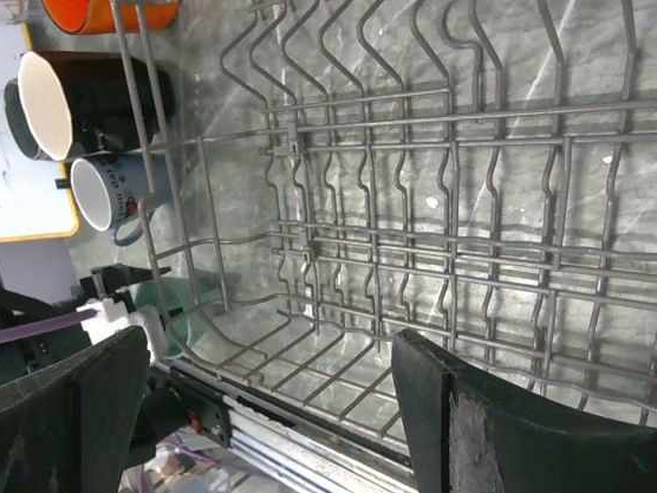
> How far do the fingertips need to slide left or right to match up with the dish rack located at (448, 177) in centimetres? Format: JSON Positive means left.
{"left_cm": -10.3}
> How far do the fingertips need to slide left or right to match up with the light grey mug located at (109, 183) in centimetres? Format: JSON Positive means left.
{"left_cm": 15.5}
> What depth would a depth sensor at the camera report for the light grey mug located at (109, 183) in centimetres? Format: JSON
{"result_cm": 40.7}
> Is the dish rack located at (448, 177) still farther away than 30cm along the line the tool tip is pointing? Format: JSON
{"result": false}
